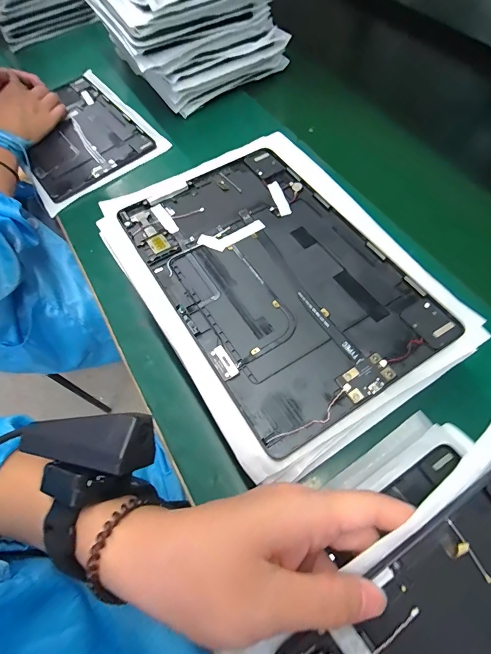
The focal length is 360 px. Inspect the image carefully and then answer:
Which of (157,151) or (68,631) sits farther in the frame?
(157,151)

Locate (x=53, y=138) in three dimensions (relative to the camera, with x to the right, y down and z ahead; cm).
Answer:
(-30.0, -29.6, 56.0)

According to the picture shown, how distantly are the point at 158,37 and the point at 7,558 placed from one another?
1.827 ft

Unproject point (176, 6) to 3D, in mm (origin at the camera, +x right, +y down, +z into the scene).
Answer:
(-82, -381, 424)

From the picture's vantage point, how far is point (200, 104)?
0.55 meters

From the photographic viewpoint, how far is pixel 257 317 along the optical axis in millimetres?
271

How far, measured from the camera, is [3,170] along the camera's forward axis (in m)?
0.49

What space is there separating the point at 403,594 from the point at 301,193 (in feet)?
0.99

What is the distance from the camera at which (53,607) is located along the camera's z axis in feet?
0.78

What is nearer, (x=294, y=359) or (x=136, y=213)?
(x=294, y=359)

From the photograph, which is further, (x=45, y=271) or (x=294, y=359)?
(x=45, y=271)

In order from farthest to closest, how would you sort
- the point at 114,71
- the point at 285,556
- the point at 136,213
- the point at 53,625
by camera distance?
the point at 114,71
the point at 136,213
the point at 53,625
the point at 285,556

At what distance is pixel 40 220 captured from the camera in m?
0.66

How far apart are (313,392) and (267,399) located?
3.1 cm

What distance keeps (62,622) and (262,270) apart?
0.28 metres

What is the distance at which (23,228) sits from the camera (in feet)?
1.62

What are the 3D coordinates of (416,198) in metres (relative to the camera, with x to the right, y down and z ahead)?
(0.455, -0.341, 0.951)

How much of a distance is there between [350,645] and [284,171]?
351 millimetres

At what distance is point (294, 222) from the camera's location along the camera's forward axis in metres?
0.32

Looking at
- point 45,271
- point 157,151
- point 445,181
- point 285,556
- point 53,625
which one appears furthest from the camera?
point 445,181

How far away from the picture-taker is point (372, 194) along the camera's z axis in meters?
0.97

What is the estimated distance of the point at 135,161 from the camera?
20.24 inches

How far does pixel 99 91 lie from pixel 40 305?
0.38 metres
